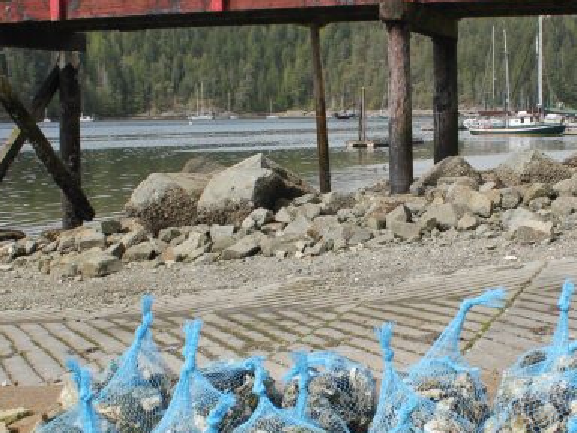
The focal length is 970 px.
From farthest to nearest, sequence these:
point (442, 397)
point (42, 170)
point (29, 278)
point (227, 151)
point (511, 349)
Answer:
point (227, 151)
point (42, 170)
point (29, 278)
point (511, 349)
point (442, 397)

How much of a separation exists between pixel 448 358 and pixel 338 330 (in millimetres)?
2691

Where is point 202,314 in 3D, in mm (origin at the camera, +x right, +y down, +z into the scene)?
(-704, 810, 8099)

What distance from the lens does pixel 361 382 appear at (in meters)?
4.61

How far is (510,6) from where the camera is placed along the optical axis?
13.7m

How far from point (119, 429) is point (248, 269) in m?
6.36

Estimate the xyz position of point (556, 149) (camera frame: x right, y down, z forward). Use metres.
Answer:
(15.50, -3.87, 55.11)

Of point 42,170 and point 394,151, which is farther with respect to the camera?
point 42,170

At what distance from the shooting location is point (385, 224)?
11546 mm

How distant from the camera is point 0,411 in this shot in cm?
566

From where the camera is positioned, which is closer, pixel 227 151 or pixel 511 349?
pixel 511 349

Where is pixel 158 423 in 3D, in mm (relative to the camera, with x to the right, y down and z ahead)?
(-579, 927, 4438)

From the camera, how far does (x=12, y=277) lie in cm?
1259

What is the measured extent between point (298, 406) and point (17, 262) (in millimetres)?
10247

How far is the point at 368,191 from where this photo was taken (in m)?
15.1

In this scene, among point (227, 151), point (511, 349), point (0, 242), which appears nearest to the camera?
point (511, 349)

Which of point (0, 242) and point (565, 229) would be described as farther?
point (0, 242)

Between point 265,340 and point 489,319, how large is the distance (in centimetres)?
161

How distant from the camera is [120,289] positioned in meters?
10.5

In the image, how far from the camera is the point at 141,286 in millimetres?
10500

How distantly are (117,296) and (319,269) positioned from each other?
2048mm

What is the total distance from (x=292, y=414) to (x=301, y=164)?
135 ft

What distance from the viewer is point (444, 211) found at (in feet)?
36.9
